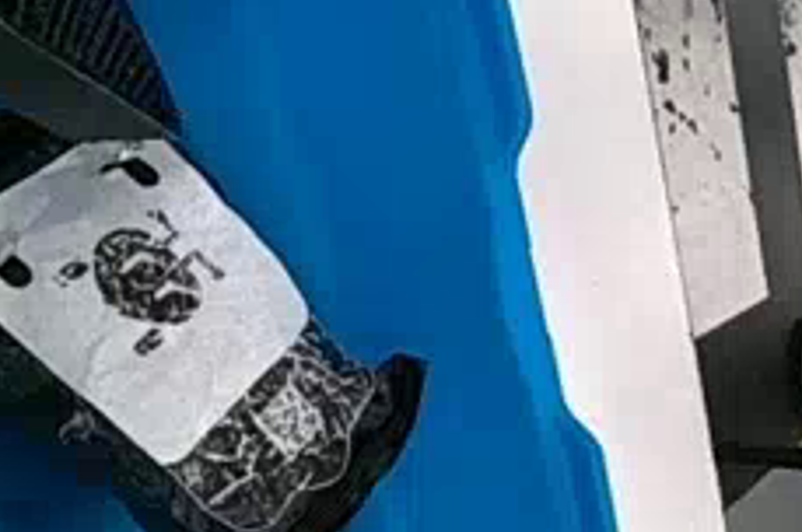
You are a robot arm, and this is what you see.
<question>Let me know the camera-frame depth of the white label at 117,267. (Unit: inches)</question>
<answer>6 inches</answer>
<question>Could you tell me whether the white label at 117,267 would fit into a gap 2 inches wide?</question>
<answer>No</answer>
